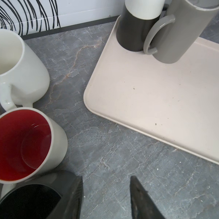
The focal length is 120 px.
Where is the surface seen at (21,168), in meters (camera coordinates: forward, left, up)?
(0.180, 0.134, -0.083)

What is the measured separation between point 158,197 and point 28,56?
30.4 cm

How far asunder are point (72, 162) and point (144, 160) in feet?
0.433

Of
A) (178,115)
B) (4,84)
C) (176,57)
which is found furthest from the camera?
(176,57)

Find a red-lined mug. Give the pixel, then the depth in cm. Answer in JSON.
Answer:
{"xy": [17, 143], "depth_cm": 19.4}

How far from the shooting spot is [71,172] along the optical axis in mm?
205

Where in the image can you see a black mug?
(27, 200)

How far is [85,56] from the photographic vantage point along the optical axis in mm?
288

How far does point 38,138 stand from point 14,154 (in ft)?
0.138

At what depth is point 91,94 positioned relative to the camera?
255 mm

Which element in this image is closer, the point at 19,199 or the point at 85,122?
the point at 19,199

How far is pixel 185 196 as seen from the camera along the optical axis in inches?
8.58

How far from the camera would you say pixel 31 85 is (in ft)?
0.672

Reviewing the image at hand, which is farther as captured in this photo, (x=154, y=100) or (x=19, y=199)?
(x=154, y=100)

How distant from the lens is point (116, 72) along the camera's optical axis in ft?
0.909

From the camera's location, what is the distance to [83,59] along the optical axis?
0.932 ft

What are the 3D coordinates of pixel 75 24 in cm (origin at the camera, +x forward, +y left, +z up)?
(34.2, 9.4, 22.1)

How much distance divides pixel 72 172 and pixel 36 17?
0.346 meters

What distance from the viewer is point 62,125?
236 mm
